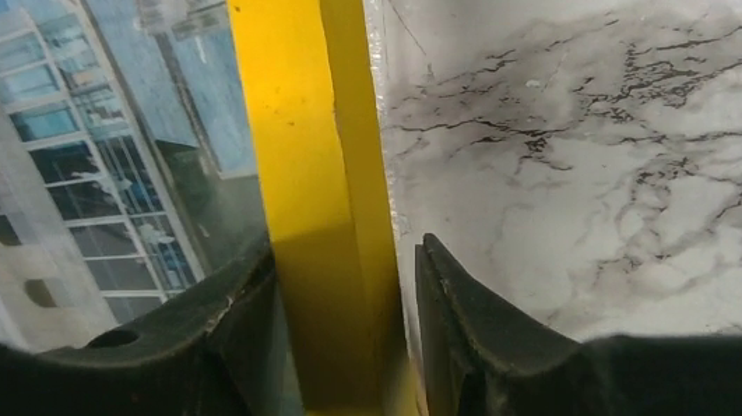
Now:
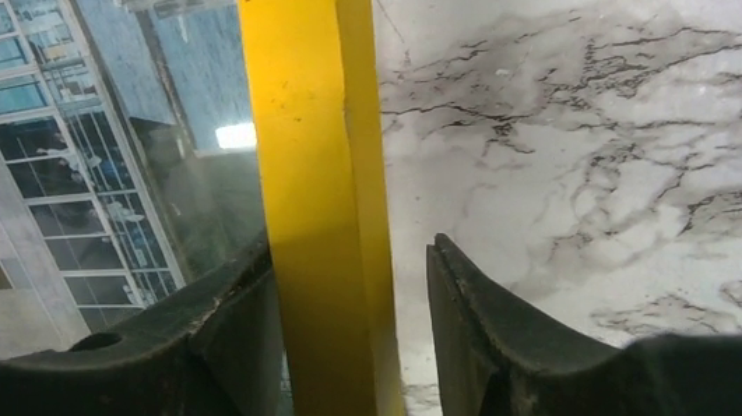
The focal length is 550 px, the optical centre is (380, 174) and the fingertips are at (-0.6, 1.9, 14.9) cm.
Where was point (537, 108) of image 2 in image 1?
[573, 121]
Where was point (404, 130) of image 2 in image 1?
[430, 148]
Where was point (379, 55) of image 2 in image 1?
[400, 69]
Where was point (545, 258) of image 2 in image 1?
[589, 284]
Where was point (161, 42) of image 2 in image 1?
[180, 64]
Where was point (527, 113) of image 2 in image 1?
[563, 127]
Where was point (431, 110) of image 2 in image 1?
[457, 126]
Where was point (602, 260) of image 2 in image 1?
[654, 286]
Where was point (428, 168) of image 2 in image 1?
[457, 187]
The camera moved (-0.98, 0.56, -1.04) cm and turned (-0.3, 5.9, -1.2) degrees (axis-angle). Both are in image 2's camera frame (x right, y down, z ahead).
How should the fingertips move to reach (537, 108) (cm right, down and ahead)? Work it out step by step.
Match in image 1: (573, 121)
Lens distortion: small
With the camera's turn undone = (573, 121) rotated by (0.3, -5.9, 1.2) degrees = (513, 123)
Shift in x = 513 - 537 = -24 px
Pixels from centre = 513 - 380 = 133 px
Depth = (focal length * move right - pixels from centre * move ahead) / shift = (550 * (-0.98) - 133 * (-1.04)) / (-24) = (-539 - (-138.32)) / (-24) = -400.68 / (-24) = 16.7 cm
Right of the camera = (x - centre x) * depth / focal length = (537 - 380) * 16.7 / 550 = 4.8 cm
Down from the camera = (y - centre y) * depth / focal length = (108 - 174) * 16.7 / 550 = -2.0 cm
From the fingertips = (right, down, depth) - fingertips = (4.8, -2.0, 16.7) - (-0.6, 1.9, 14.9) = (5.4, -3.9, 1.8) cm
Between the fingers? no
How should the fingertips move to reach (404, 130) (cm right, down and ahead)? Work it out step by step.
Match in image 1: (430, 148)
Lens distortion: small
With the camera's turn undone = (430, 148) rotated by (0.3, -5.9, 1.2) degrees = (374, 146)
Shift in x = 374 - 404 = -30 px
Pixels from centre = 374 - 380 = -6 px
Depth = (focal length * move right - pixels from centre * move ahead) / shift = (550 * (-0.98) - (-6) * (-1.04)) / (-30) = (-539 - 6.24) / (-30) = -545.24 / (-30) = 18.2 cm
Right of the camera = (x - centre x) * depth / focal length = (404 - 380) * 18.2 / 550 = 0.8 cm
Down from the camera = (y - centre y) * depth / focal length = (130 - 174) * 18.2 / 550 = -1.5 cm
From the fingertips = (right, down, depth) - fingertips = (0.8, -1.5, 18.2) - (-0.6, 1.9, 14.9) = (1.4, -3.4, 3.3) cm
Between the fingers? no
